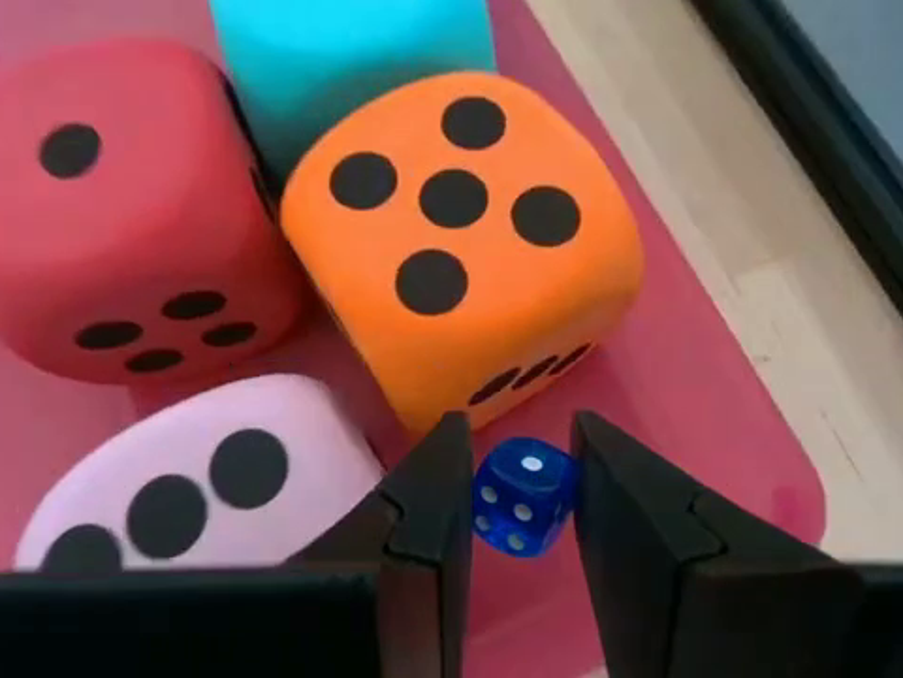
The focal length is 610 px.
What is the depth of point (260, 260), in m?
0.172
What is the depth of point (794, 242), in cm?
23.7
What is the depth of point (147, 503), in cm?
13.1
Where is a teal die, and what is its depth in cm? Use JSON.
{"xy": [347, 55], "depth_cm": 16.9}
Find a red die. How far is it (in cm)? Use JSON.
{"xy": [83, 198], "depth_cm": 15.7}
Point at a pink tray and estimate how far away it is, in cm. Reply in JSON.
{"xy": [695, 424], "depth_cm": 21.1}
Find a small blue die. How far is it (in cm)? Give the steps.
Pixel: (523, 498)
Edges: (521, 556), (527, 438)
Size in pixels = √((527 − 521)² + (556 − 438)²) = 118 px
Actual size ≈ 2.0 cm
Distance = focal length × actual size / size in pixels = 610 × 2.0 / 118 = 10.3 cm
